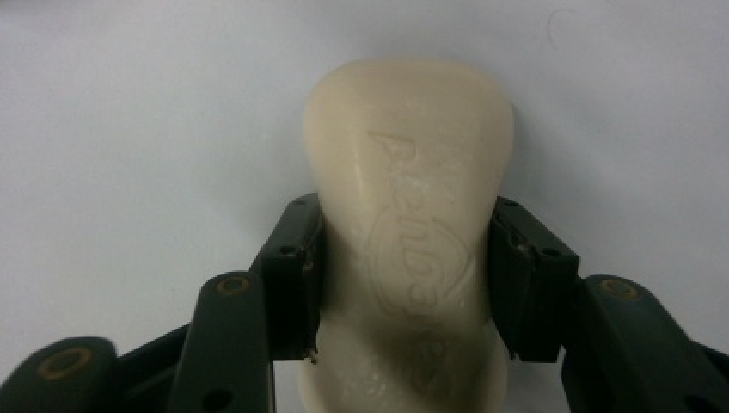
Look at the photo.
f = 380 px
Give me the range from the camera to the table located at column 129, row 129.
~11.3 cm

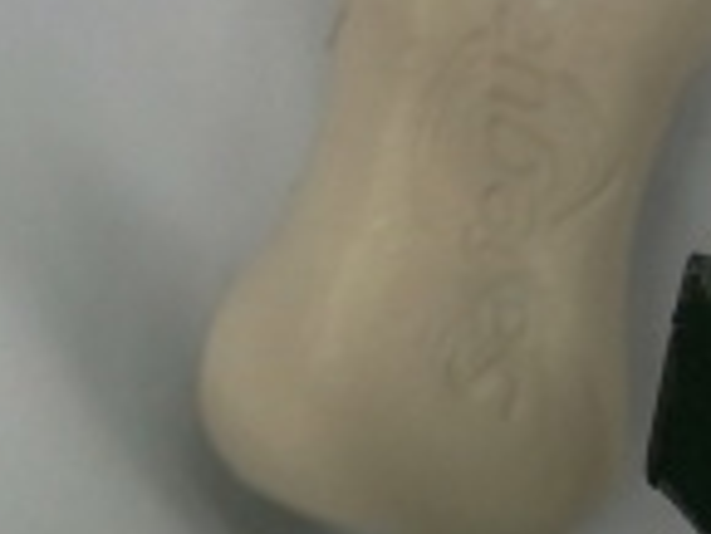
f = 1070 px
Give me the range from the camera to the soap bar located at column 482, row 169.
~12.2 cm

